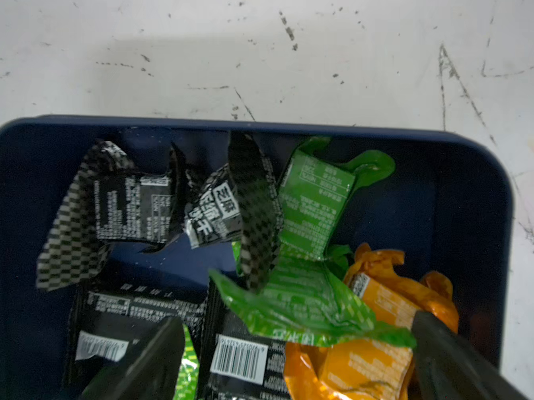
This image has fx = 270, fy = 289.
Q: left or right of the gripper, the black packet at <241, 377>?
A: left
Q: The navy storage box at <437, 212> on the left side of the tool? (Y/N)
A: N
Q: What's the along-axis gap between the gripper tips and the black packet at <241, 377> (centimeters)? No need to be exact.
A: 1 cm
